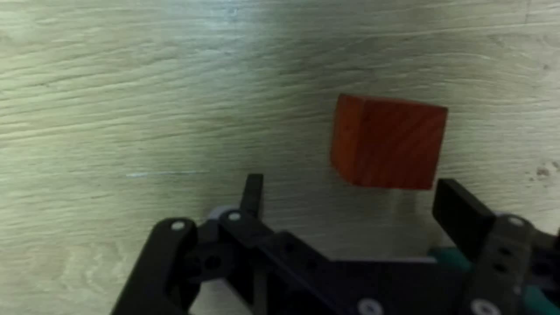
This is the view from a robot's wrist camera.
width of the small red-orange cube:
2.0 inches
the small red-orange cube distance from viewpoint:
5.6 inches
